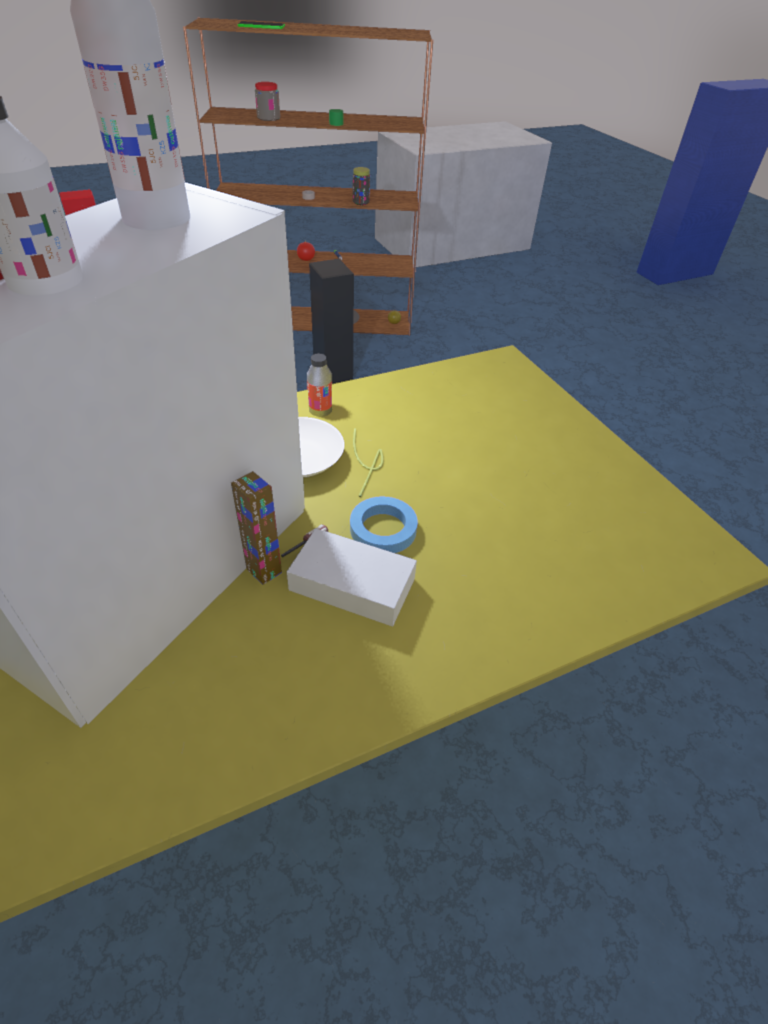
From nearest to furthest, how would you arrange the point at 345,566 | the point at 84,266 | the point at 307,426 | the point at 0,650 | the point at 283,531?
the point at 84,266 → the point at 0,650 → the point at 345,566 → the point at 283,531 → the point at 307,426

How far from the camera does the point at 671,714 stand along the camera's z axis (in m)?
1.541

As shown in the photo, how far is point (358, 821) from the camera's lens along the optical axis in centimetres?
133.2

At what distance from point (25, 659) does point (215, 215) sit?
561mm

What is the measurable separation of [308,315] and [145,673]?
7.779 feet

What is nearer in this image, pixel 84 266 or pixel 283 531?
pixel 84 266

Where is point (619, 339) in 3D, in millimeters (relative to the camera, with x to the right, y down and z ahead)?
(1111, -814, 2891)

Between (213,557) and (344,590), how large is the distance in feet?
0.648

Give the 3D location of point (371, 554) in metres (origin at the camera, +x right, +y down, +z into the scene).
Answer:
(-0.020, 0.067, 0.961)

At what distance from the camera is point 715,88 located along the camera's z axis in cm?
275.6

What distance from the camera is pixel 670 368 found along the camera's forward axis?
8.939ft

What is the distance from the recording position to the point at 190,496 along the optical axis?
793 millimetres

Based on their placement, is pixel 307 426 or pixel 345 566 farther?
pixel 307 426

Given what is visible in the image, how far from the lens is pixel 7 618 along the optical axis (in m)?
0.621

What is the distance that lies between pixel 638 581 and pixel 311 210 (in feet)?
12.008

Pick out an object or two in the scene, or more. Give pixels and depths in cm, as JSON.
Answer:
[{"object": "box", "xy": [352, 576], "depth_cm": 92.8}]

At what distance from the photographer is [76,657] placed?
2.384ft

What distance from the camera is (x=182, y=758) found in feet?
2.523
